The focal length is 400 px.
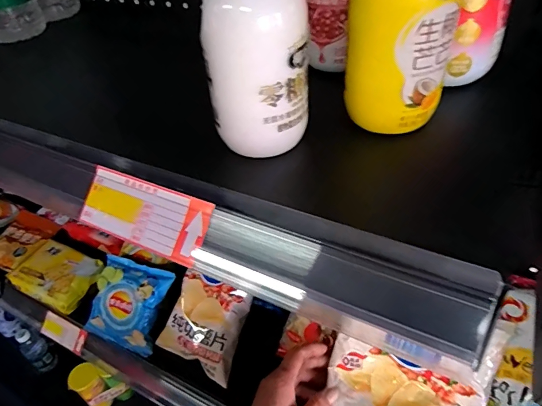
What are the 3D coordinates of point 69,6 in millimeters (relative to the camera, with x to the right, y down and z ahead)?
(-249, -244, 490)

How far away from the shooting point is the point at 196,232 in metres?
0.229

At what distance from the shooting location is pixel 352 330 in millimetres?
472

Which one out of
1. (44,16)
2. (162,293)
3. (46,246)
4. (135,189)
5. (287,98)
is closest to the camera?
(287,98)

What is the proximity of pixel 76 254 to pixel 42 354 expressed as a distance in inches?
25.68

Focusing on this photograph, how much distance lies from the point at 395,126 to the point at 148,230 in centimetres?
16.3

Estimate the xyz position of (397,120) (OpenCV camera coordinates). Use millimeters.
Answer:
(77, -50, 247)

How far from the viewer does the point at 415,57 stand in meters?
0.220

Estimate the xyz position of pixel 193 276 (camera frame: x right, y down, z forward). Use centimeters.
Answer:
(-10.8, 10.3, 55.8)

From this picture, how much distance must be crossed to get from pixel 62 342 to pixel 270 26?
0.629m

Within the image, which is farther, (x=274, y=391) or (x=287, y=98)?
(x=274, y=391)

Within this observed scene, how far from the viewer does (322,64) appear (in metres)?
0.315

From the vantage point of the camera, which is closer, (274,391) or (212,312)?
(274,391)

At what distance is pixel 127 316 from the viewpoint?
1.895 ft

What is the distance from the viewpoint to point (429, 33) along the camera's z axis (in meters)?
0.212

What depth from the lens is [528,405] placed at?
0.421 metres

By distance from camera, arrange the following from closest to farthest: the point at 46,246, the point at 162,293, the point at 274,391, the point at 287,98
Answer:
1. the point at 287,98
2. the point at 274,391
3. the point at 162,293
4. the point at 46,246

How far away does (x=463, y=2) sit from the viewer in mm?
254

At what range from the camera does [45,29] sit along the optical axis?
1.545 feet

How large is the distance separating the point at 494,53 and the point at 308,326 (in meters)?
0.373

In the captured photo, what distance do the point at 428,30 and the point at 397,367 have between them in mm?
376

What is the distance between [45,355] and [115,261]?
72.5 centimetres

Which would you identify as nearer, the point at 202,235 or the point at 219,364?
the point at 202,235
